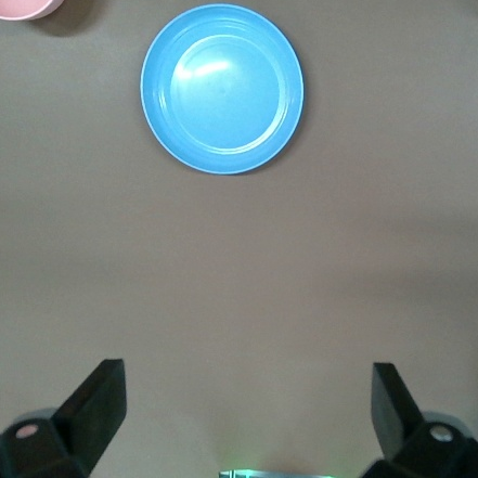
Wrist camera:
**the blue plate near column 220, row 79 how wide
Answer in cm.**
19.8

